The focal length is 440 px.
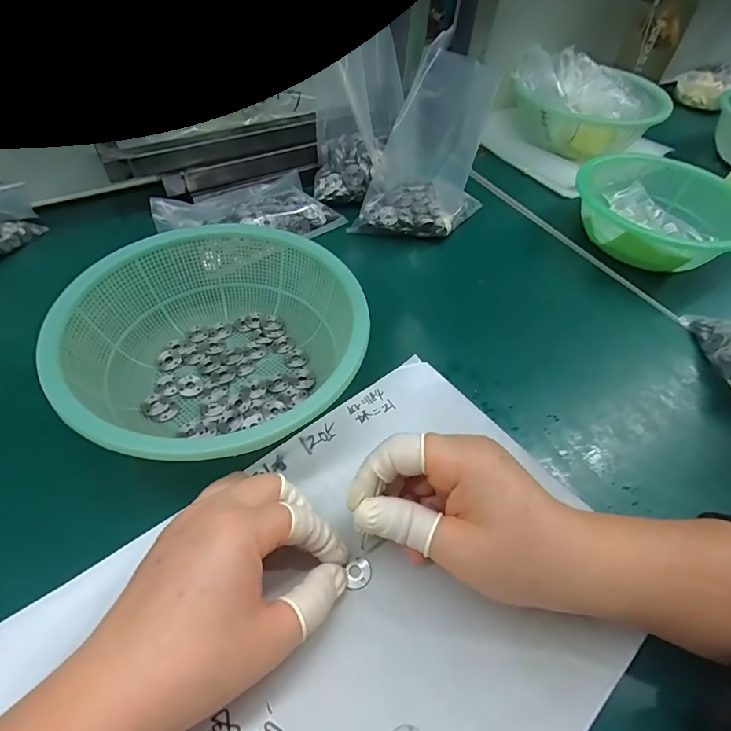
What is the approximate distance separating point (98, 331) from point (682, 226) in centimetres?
52.6

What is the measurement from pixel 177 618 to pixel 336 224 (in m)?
0.365

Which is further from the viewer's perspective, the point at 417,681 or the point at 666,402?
the point at 666,402

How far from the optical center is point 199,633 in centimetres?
16.4

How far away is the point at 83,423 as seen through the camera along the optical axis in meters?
0.222

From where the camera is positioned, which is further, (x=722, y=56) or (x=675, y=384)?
(x=722, y=56)

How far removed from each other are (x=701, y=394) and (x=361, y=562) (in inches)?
10.95

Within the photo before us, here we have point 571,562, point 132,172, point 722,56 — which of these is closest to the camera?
point 571,562

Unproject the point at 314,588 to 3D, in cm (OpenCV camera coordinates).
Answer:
(-2.4, 10.5, 20.9)

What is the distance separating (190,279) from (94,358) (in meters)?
0.093

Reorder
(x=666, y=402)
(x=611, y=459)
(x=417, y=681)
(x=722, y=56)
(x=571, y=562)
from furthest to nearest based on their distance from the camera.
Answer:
(x=722, y=56)
(x=666, y=402)
(x=611, y=459)
(x=417, y=681)
(x=571, y=562)

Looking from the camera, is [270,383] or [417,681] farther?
[270,383]

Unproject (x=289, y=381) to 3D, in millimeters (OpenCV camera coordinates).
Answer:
(-54, 11, 312)

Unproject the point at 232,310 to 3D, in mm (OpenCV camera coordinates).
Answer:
(-108, -44, 356)

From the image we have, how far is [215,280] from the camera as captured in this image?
34.7 centimetres

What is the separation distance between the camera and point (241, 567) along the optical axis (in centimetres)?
18.0

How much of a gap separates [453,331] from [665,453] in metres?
0.170

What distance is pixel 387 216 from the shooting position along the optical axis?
1.397 feet

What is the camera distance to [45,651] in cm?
20.8

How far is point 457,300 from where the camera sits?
39.7cm

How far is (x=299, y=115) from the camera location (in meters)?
0.471

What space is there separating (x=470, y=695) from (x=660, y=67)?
76.3 centimetres

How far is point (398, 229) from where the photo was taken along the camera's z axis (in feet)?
1.406
